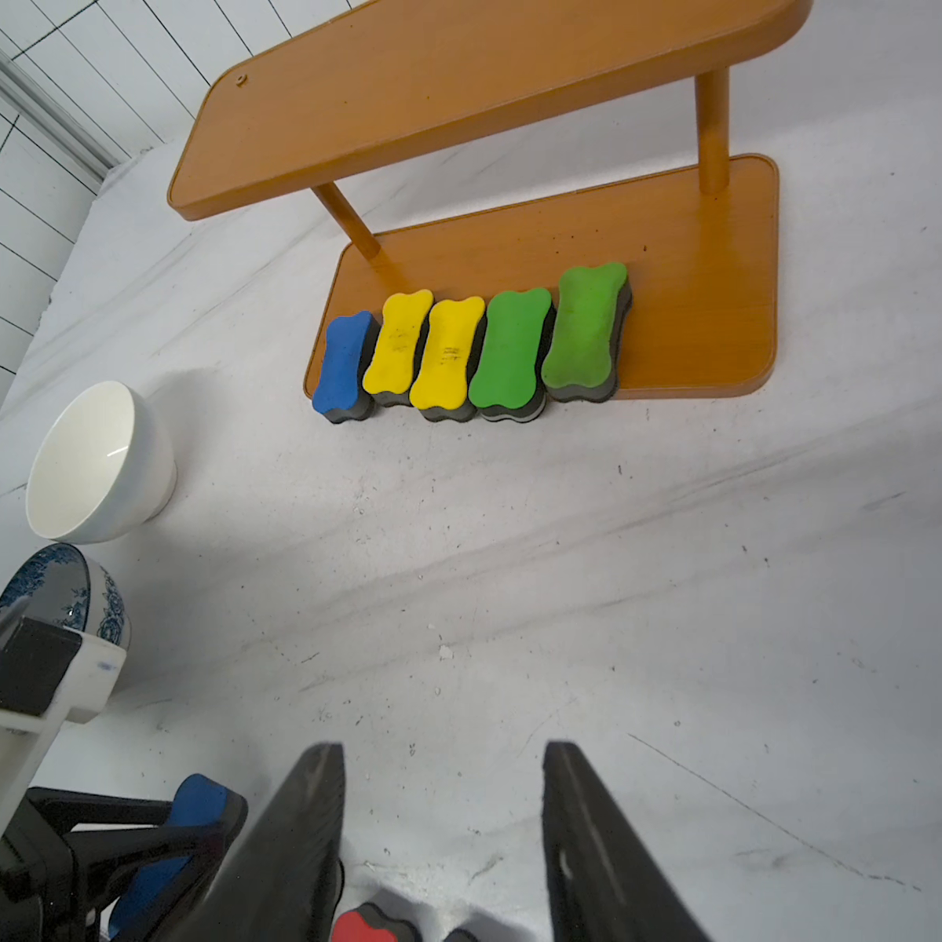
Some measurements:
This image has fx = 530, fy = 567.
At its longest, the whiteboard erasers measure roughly 7.3 cm.
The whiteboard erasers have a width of 3.7 cm.
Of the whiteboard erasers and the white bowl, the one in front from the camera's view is the whiteboard erasers.
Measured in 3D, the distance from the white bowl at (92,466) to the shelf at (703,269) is 46.1 cm.
